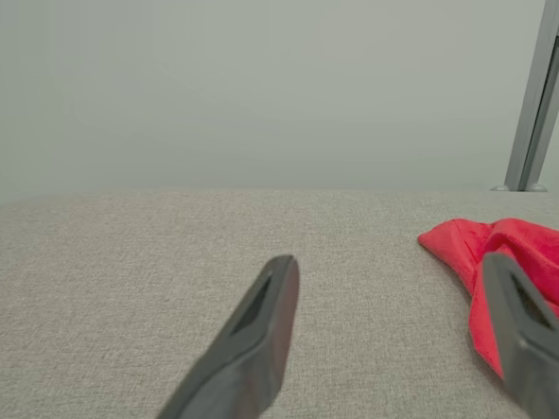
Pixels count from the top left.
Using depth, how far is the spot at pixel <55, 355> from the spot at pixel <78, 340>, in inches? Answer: 0.5 in
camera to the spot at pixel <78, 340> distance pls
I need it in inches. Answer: 11.9 in
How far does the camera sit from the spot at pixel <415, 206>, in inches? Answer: 17.0 in
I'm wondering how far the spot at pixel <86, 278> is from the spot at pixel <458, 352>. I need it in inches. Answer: 10.1 in
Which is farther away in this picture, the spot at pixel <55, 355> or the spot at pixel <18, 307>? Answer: The spot at pixel <18, 307>
